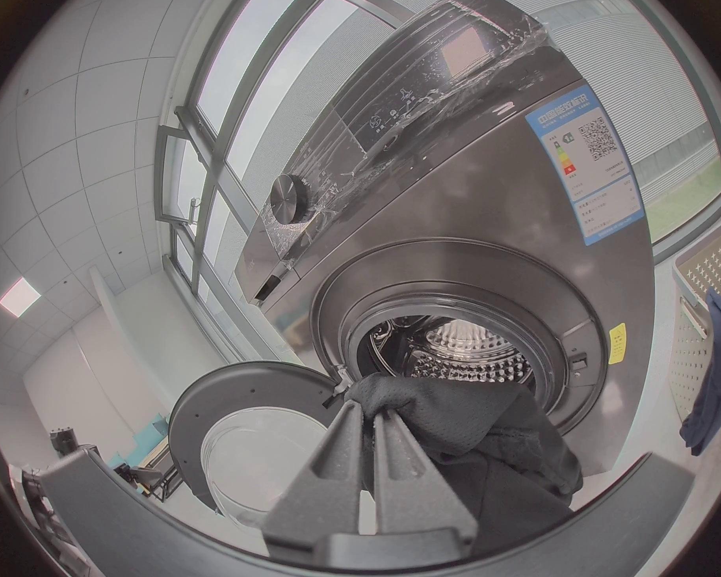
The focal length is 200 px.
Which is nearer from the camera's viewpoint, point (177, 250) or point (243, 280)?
point (243, 280)

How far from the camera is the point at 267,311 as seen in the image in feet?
1.346

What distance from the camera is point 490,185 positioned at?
13.0 centimetres

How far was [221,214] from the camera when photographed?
1641mm

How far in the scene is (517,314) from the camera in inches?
6.82

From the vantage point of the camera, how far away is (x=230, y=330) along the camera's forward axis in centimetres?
303.2

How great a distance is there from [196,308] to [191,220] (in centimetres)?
185.3

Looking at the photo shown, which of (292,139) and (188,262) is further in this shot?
(188,262)

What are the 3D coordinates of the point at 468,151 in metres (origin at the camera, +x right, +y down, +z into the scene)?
(0.080, -0.103, 0.125)

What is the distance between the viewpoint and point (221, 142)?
46.82 inches

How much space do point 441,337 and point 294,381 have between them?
0.441 metres

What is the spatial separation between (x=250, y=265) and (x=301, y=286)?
4.99 inches

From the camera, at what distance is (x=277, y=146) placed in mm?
1066

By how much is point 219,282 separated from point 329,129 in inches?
112.97

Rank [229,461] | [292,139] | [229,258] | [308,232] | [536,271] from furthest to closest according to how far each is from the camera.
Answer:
1. [229,258]
2. [292,139]
3. [229,461]
4. [308,232]
5. [536,271]

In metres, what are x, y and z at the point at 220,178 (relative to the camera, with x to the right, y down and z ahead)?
(-1.073, -0.845, 1.269)

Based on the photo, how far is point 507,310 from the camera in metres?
0.177
